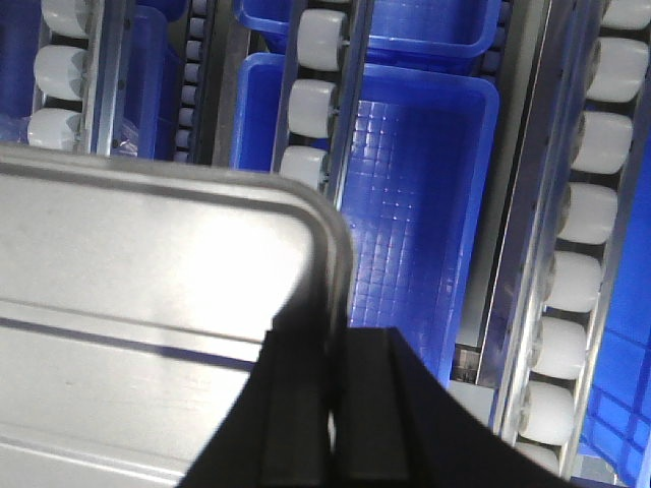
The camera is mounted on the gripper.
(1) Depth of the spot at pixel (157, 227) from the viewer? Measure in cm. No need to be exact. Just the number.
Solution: 14
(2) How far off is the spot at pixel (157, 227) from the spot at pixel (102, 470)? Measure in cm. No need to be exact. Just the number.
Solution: 9
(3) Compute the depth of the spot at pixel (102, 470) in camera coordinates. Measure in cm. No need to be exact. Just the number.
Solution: 17
